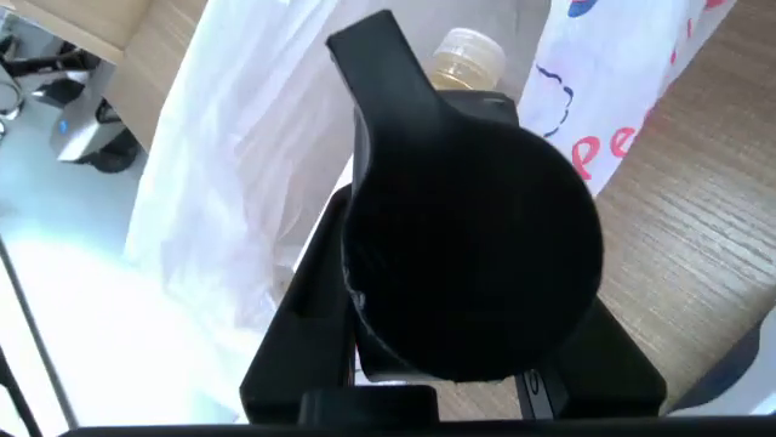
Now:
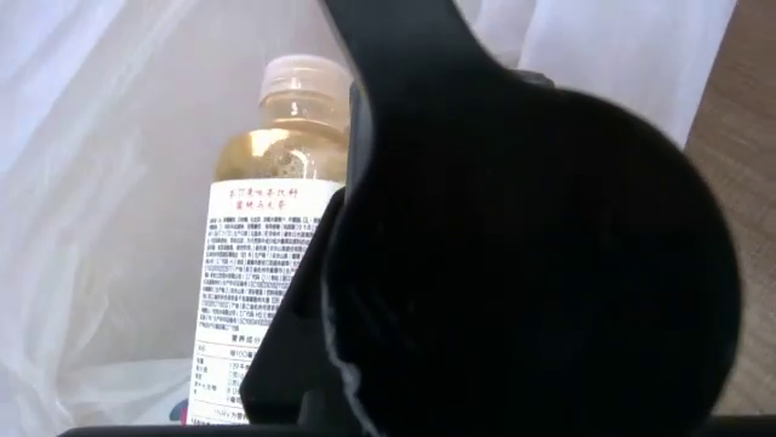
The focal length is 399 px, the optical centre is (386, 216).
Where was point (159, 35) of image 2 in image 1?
[337, 19]
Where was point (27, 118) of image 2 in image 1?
[267, 75]
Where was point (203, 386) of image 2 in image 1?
hidden
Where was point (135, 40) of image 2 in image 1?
[324, 23]
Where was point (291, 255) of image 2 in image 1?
hidden
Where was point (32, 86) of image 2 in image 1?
[271, 55]
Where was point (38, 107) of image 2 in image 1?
[272, 68]
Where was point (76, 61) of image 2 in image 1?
[294, 38]
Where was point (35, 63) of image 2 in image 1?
[275, 40]
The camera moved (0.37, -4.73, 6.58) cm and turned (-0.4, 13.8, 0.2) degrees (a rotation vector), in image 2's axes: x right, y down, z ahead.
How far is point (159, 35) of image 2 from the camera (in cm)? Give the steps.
In image 1: (337, 19)
Lens distortion: small
Without the rotation = (337, 19) rotated by (0.4, -13.8, -0.2) degrees = (233, 3)
Shift in x = 233 − 159 = 74 px
Pixels from centre = 233 − 386 = -153 px
Depth = (focal length × move right − pixels from centre × move ahead) / shift = (399 × 0.37 − (-153) × 6.58) / 74 = (147.63 − (-1006.74)) / 74 = 1154.37 / 74 = 15.6 cm
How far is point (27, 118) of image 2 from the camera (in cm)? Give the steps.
In image 1: (267, 75)
Lens distortion: small
Without the rotation = (267, 75) rotated by (0.4, -13.8, -0.2) degrees = (151, 57)
Shift in x = 151 − 27 = 124 px
Pixels from centre = 151 − 386 = -235 px
Depth = (focal length × move right − pixels from centre × move ahead) / shift = (399 × 0.37 − (-235) × 6.58) / 124 = (147.63 − (-1546.3)) / 124 = 1693.93 / 124 = 13.7 cm
